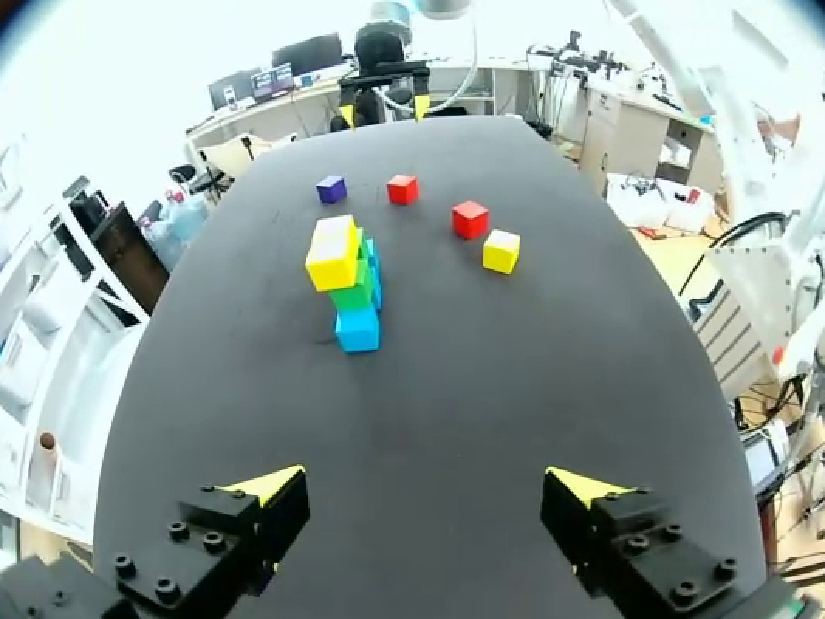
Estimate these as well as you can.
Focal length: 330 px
- object width the end blue cube near 358,327 (mm): 37
- range the red cube near 472,218 to the yellow cube near 499,257 (mm): 62
- range to the red cube near 472,218 (mm): 335
- farther one between the end blue cube near 358,327 and the purple cube near 332,191: purple cube
